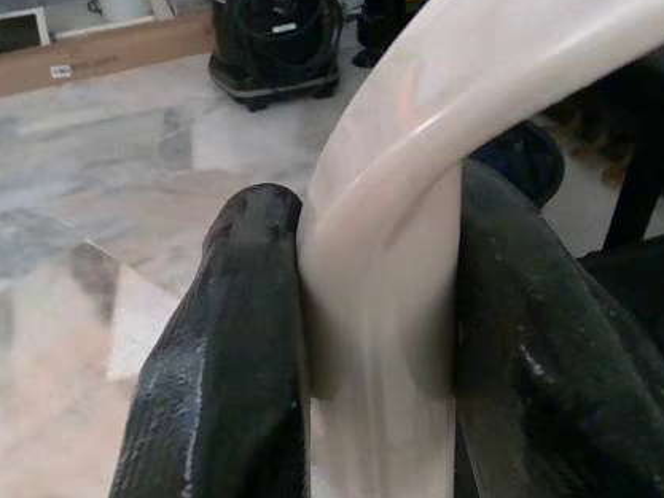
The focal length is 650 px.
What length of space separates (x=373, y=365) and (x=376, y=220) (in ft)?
0.073

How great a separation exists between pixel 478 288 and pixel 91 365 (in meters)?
0.989

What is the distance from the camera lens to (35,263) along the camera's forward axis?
44.82 inches

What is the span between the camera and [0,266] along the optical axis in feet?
3.723

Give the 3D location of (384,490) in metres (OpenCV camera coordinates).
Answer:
(0.008, 0.035, 0.096)

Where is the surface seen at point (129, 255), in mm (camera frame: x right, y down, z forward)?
(-365, 11, 1143)

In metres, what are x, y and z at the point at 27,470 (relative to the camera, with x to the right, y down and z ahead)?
(-0.404, 0.294, 0.846)

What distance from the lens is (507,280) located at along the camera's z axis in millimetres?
66

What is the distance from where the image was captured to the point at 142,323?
1.021 m

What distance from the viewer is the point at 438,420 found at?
9.0cm

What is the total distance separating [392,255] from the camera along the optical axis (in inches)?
2.65

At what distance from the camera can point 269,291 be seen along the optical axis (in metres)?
0.066

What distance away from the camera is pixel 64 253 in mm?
1153

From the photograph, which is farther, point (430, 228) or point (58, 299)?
point (58, 299)

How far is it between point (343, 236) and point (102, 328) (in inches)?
40.57

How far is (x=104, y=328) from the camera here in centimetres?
101.8

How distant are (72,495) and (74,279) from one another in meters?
0.404

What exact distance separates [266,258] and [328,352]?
14 mm

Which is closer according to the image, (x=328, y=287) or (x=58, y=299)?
(x=328, y=287)

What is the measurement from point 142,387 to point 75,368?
98.6 centimetres
